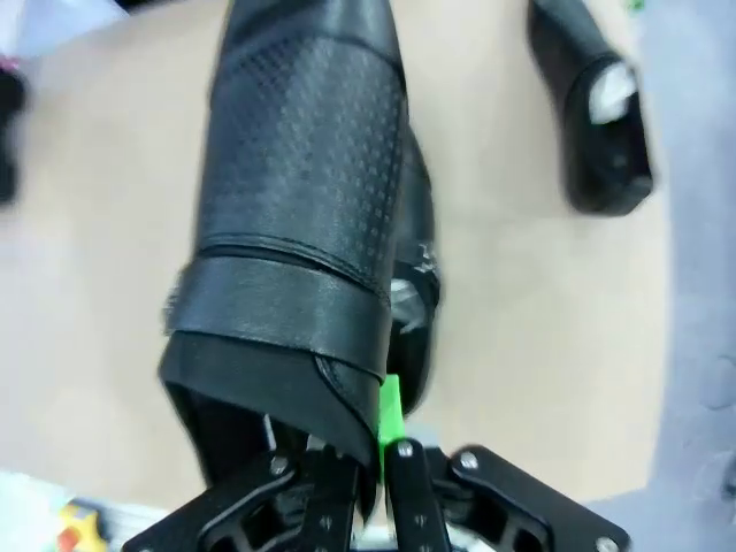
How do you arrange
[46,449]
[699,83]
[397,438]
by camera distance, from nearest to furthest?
[397,438], [46,449], [699,83]

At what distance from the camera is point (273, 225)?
10.6 centimetres

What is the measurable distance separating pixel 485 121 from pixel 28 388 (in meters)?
0.622

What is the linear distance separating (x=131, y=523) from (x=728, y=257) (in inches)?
80.13

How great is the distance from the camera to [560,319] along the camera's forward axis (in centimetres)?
37.6

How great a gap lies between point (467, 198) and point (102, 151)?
1.268 feet

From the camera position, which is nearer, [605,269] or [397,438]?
[397,438]

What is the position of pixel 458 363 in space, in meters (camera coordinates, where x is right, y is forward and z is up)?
(0.085, 0.382, -0.073)

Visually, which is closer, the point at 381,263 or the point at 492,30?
the point at 381,263

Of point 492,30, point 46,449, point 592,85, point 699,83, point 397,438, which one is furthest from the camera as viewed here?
point 699,83

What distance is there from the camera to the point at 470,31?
0.359m

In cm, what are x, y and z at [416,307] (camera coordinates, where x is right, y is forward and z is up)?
(3.4, 29.1, -1.5)

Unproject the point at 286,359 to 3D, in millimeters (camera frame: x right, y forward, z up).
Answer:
(-20, 100, -18)

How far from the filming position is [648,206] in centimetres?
36.6

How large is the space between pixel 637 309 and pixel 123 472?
603 mm

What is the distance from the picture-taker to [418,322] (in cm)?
29.5

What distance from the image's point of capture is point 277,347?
100 millimetres

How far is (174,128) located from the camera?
373 millimetres

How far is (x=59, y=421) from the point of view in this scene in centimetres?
40.1

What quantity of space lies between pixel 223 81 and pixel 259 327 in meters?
0.086

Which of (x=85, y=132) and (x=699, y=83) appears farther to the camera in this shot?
(x=699, y=83)

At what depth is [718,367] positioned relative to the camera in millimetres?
1242

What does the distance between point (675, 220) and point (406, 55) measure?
1.391 meters
